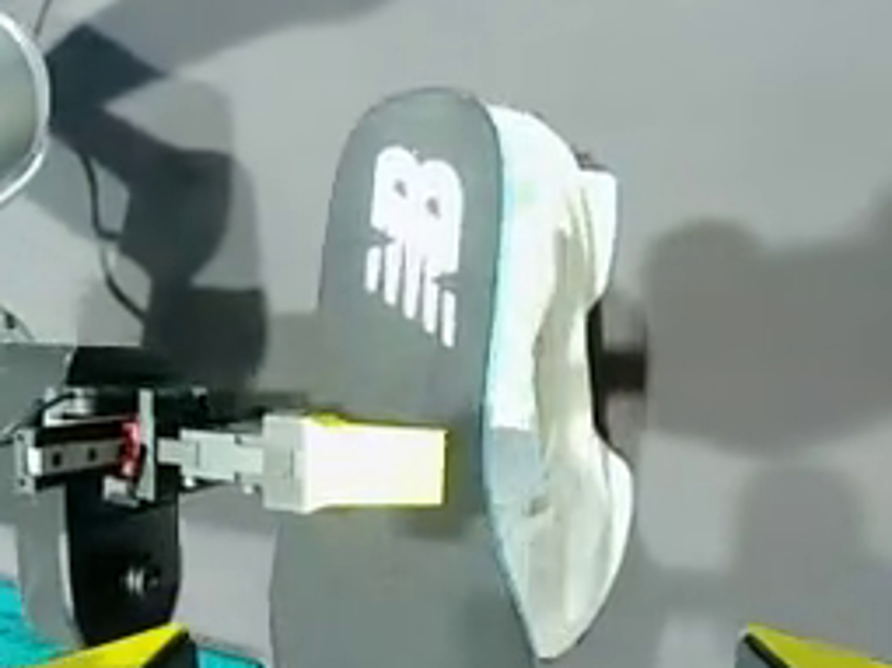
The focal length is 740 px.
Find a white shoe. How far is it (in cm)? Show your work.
Location: (561, 491)
Opposite edges: (541, 121), (567, 649)
Apparent span = √((567 − 541)² + (649 − 121)²) = 529 px
True span ≈ 27.3 cm
Distance = focal length × true span ÷ apparent span = 740 × 27.3 ÷ 529 = 38.2 cm
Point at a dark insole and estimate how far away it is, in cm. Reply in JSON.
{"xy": [404, 659], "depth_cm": 21.4}
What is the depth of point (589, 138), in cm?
42.3
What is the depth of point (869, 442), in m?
0.379
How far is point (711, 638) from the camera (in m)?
0.403
